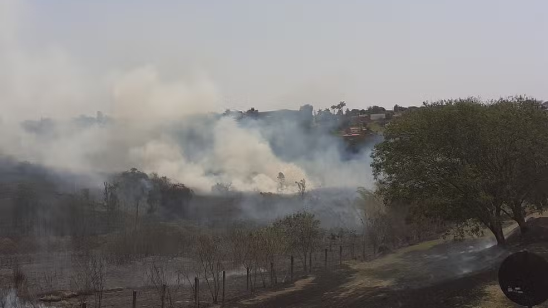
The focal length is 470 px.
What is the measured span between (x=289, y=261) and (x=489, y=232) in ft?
49.9

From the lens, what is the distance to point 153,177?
2210 inches

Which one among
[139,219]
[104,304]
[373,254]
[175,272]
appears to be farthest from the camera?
[139,219]

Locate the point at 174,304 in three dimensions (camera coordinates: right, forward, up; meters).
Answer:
(-4.84, 22.75, -7.28)

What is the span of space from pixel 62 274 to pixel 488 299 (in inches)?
981

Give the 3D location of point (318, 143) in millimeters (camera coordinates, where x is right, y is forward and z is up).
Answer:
(6788, 71125, 1518)

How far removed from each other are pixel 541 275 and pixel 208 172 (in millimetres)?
55043

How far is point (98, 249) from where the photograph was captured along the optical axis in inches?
1457

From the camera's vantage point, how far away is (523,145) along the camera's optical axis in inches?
891

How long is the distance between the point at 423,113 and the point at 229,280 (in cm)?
1545

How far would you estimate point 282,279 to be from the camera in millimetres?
29344

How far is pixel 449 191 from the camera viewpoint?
2320cm

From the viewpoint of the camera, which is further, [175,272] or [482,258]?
[175,272]

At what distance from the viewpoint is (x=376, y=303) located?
20.3 m

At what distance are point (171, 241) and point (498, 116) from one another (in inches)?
1005

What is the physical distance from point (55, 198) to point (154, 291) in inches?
861

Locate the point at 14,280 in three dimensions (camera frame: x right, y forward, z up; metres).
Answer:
(-13.65, 24.73, -6.69)

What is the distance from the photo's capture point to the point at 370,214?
40.4m

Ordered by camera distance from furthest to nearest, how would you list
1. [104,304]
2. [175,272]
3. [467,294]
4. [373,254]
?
1. [373,254]
2. [175,272]
3. [104,304]
4. [467,294]

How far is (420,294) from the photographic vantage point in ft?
68.1

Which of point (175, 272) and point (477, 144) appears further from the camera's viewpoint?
point (175, 272)

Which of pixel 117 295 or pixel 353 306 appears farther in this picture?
pixel 117 295

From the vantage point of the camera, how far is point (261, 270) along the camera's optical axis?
28.6 metres
